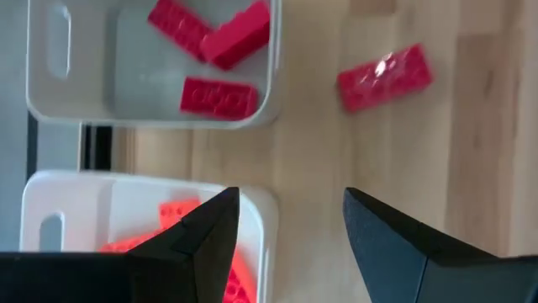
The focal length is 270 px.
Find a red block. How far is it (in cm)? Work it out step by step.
Pixel: (391, 77)
Endpoints: (377, 60), (391, 99)
Size in the image = √((391 − 377)² + (99 − 60)²) = 41 px
True size ≈ 3.0 cm
Depth = focal length × true size ÷ size in the image = 270 × 3.0 ÷ 41 = 19.8 cm
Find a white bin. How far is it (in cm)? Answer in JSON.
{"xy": [109, 70], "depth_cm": 27.0}
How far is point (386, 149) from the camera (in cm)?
22.0
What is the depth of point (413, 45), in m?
0.214
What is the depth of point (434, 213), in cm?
21.3
